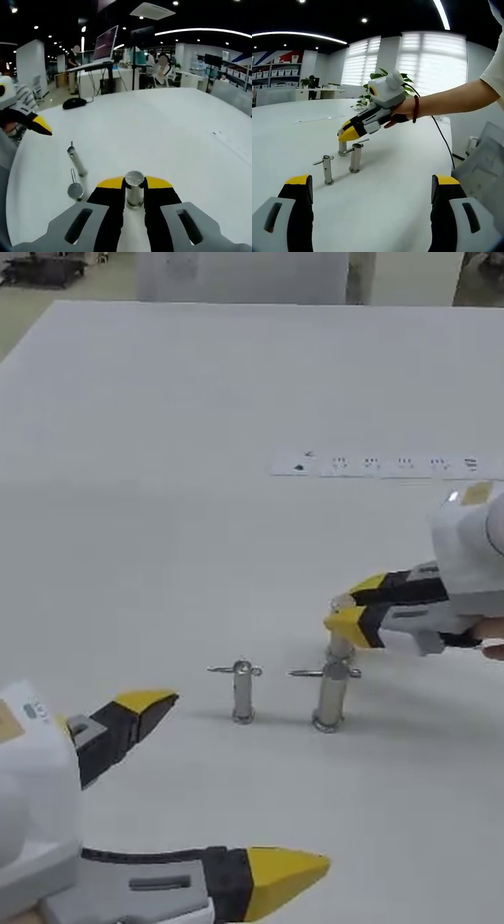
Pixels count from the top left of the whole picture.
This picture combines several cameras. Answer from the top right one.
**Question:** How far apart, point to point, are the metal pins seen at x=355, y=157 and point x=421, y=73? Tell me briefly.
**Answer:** Looks like 255.1 centimeters.

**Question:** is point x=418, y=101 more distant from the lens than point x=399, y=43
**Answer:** no

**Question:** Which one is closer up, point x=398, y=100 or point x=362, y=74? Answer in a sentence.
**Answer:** I'd say point x=398, y=100.

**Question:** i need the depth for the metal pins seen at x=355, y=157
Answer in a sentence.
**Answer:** It's 21.1 centimeters away.

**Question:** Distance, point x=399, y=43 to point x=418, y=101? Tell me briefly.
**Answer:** Roughly 299.7 centimeters.

